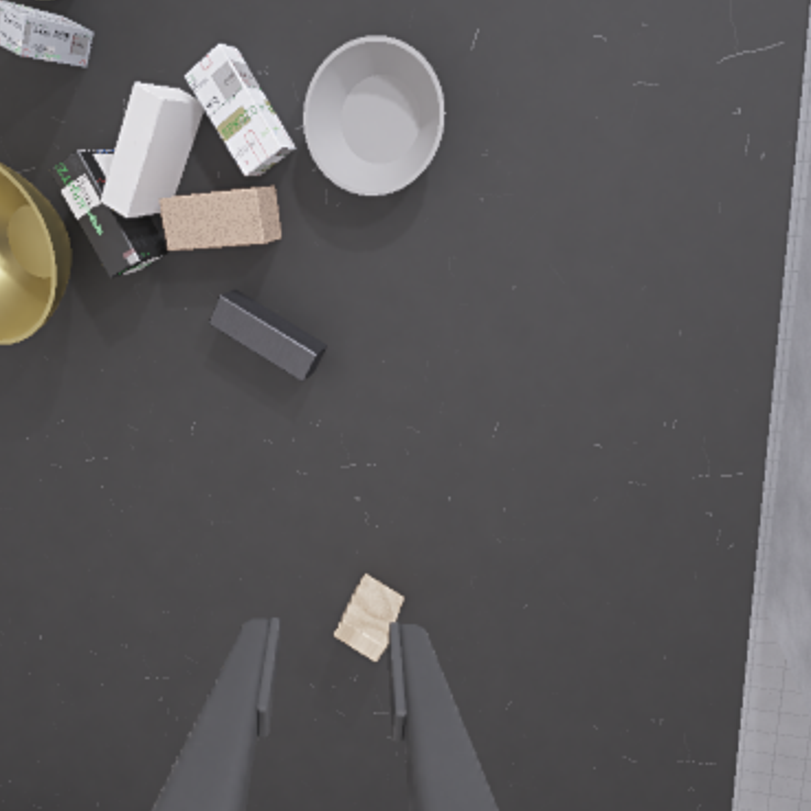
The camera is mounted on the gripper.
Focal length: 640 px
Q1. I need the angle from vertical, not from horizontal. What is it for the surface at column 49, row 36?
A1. 1 degree.

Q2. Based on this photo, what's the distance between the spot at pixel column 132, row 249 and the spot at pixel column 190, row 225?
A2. 4.5 cm.

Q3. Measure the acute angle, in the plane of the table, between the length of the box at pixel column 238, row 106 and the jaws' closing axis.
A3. 55 degrees.

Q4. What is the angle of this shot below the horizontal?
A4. 65 degrees.

